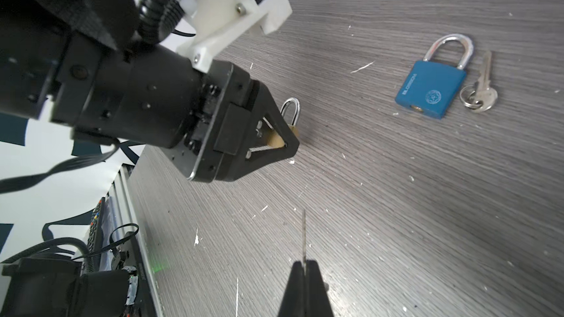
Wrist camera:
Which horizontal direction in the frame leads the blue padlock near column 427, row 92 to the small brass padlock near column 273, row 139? Left.
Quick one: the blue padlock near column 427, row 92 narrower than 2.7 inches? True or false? True.
